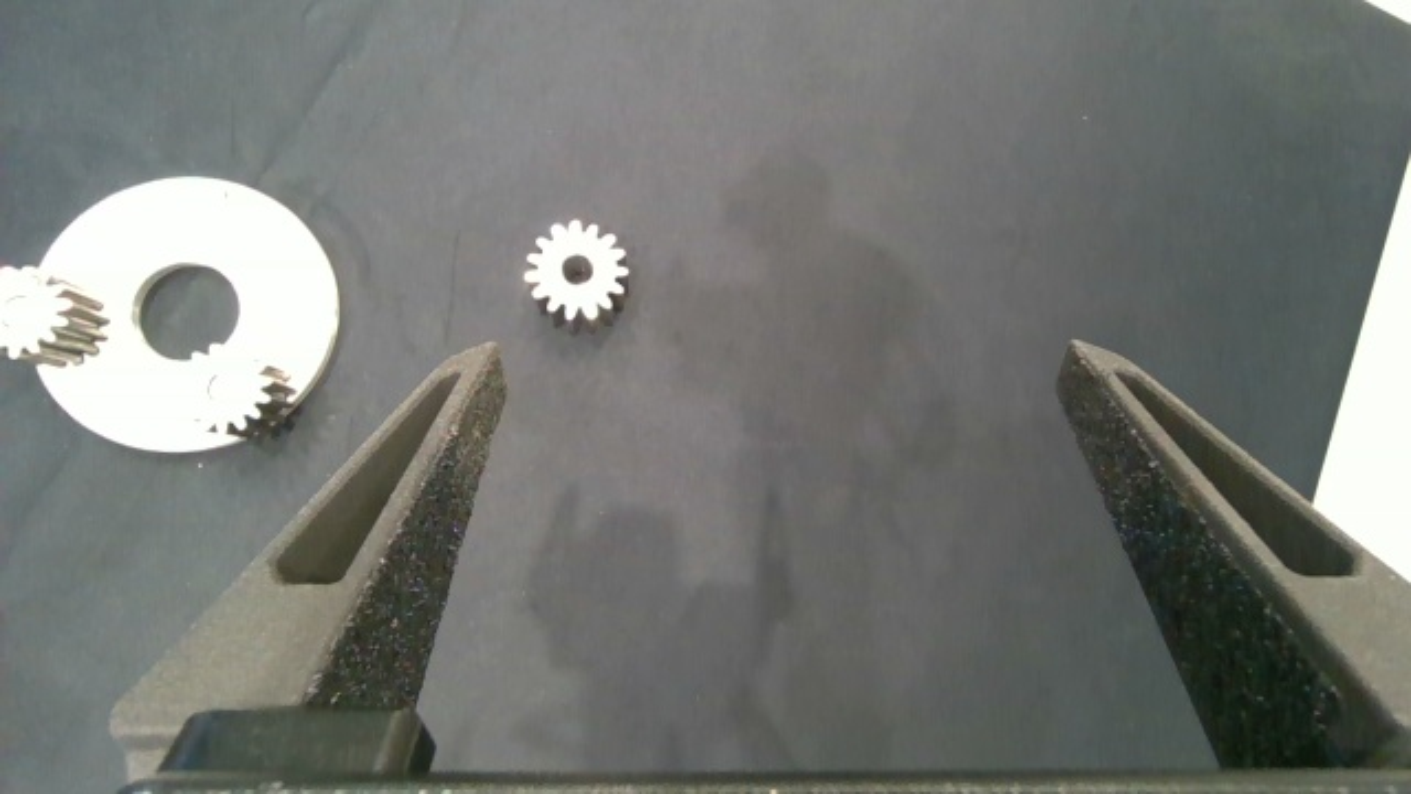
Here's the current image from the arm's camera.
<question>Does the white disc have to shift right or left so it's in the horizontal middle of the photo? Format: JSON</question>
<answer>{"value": "right"}</answer>
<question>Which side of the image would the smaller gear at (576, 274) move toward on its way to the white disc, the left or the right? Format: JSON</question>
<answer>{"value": "left"}</answer>
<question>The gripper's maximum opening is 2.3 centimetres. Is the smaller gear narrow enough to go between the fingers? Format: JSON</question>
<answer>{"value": false}</answer>
